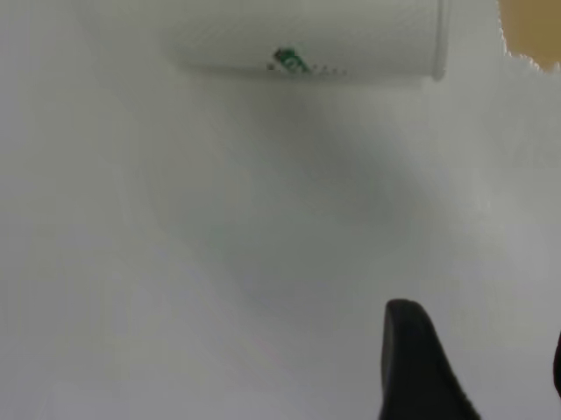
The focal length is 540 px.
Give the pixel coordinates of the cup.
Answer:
[307, 36]

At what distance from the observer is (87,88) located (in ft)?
1.017

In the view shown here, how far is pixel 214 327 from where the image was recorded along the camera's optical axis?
32.6cm

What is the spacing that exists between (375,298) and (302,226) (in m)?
0.061

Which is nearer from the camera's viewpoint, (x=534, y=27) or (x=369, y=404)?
(x=534, y=27)

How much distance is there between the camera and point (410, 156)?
0.993 ft

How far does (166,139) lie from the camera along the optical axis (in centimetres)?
31.1

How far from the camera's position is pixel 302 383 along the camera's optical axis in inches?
12.88

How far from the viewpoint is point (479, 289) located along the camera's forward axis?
0.310 m

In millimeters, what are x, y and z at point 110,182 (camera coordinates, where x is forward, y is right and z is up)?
(317, -103, 20)

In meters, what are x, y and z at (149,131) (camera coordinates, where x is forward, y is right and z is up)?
(0.311, -0.079, 0.049)

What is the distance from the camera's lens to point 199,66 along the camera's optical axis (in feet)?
0.997

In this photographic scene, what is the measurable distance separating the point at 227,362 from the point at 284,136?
142 mm

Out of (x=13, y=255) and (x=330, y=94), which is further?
(x=13, y=255)

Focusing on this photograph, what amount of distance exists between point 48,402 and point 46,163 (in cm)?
15.2

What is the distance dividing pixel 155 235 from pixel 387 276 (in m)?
0.139

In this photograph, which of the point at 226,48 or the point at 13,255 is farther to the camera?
the point at 13,255

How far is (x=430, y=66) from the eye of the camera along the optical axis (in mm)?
295
